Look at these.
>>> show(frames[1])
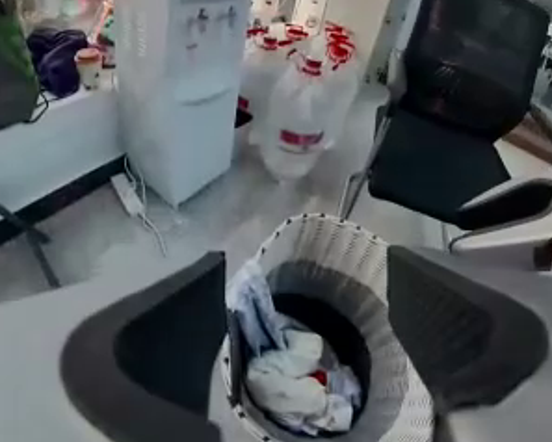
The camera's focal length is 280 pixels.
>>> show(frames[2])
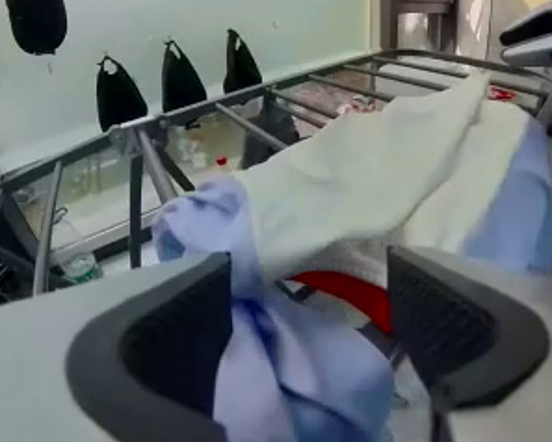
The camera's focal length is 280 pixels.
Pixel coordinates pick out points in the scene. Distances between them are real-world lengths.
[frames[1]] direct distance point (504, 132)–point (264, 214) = 936 mm
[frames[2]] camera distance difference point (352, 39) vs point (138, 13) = 494 mm
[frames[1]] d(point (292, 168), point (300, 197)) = 127 mm
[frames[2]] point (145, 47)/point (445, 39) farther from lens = point (445, 39)
